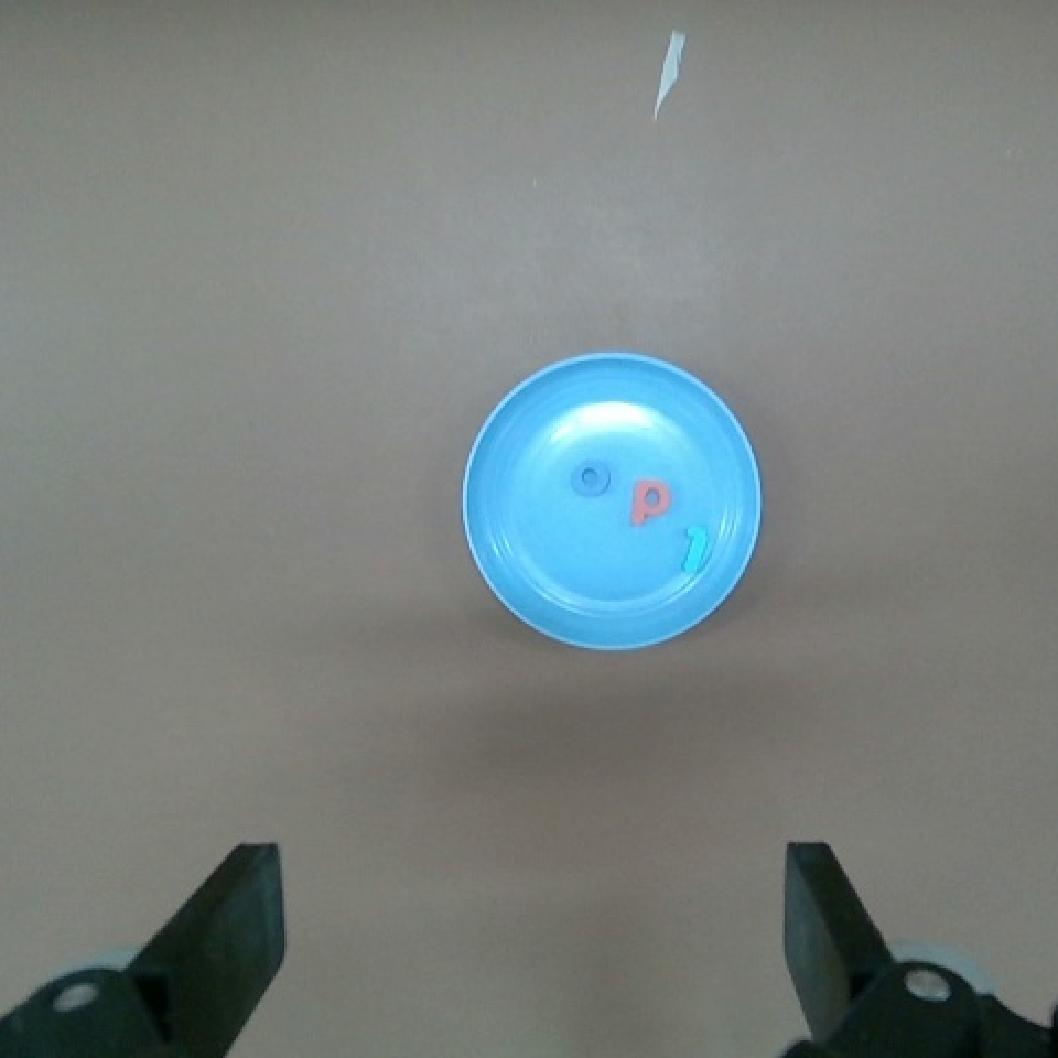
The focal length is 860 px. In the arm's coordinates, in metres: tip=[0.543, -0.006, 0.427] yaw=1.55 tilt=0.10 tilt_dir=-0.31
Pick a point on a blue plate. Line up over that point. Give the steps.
Blue plate: at (611, 490)
Spot straight below the gripper: (593, 517)
Gap right in the image ≈ 0.013 m
Gap up in the image ≈ 0.018 m
Image right, in the arm's axes = (cos(yaw), sin(yaw)) = (cos(1.55), sin(1.55)) = (0.021, 1.000)
Image up, in the arm's axes = (-sin(yaw), cos(yaw)) = (-1.000, 0.021)
Move = gap right × image right + gap up × image up = 0.013 × (0.021, 1.000) + 0.018 × (-1.000, 0.021) = (-0.018, 0.013) m
Goal = tip + move = (0.543, -0.006) + (-0.018, 0.013) = (0.525, 0.007) m
Length of the move = √((-0.018)² + 0.013²) = 0.022 m
Lined up to begin with (within 0.02 m)? 0.022 ≥ 0.02, so no
